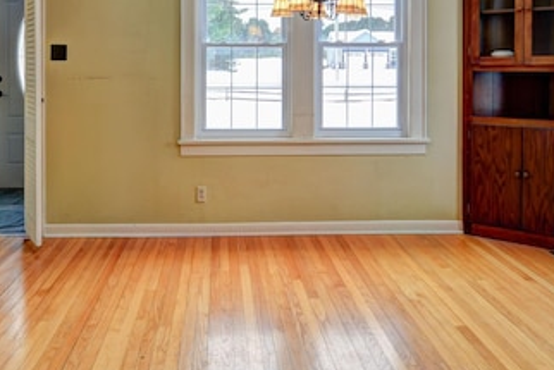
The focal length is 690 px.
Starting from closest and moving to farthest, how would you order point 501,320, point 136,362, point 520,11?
point 136,362 < point 501,320 < point 520,11

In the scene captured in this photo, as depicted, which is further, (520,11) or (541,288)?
(520,11)

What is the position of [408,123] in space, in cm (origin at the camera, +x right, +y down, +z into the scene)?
(104, -50, 550)

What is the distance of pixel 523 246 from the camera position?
5162mm

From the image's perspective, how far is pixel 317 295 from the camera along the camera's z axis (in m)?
4.06

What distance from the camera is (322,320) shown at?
3.64 m

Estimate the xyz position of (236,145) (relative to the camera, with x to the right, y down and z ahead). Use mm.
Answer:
(-318, -314, 5411)

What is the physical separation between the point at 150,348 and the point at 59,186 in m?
2.51

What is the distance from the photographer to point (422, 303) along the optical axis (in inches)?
155

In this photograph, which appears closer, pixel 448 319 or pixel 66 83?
pixel 448 319

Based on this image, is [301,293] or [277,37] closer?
[301,293]

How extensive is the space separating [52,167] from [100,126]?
0.49 m

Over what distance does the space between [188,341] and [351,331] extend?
808 mm

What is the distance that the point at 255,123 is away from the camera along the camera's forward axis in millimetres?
5488

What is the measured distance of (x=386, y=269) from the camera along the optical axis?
15.1 feet

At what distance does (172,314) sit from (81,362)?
71 centimetres

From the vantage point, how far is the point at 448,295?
4081 mm

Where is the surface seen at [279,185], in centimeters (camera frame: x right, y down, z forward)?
(2, 0, 549)

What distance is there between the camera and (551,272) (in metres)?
4.54

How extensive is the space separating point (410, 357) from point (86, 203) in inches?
122

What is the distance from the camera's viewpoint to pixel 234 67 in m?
5.40

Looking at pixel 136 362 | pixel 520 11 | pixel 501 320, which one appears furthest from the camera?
pixel 520 11

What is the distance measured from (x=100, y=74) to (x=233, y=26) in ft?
3.61
